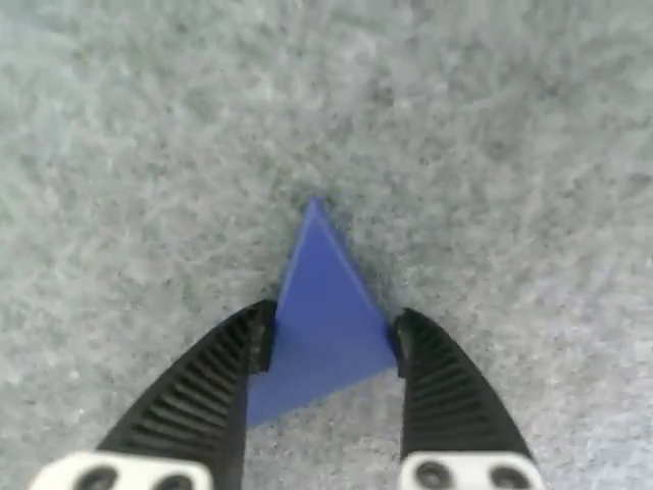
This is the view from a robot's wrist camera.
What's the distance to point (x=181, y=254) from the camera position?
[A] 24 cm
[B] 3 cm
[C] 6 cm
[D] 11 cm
D
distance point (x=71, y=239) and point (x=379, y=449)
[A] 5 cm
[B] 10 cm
B
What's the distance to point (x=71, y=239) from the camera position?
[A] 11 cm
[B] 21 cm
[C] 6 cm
A
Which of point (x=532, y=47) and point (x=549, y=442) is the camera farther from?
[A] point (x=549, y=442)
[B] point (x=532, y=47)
A
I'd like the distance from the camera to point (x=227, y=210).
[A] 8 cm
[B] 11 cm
B
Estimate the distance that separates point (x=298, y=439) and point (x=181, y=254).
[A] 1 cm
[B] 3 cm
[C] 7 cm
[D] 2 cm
C
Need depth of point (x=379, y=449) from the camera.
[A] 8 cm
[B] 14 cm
B
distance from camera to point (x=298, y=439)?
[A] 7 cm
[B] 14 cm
B
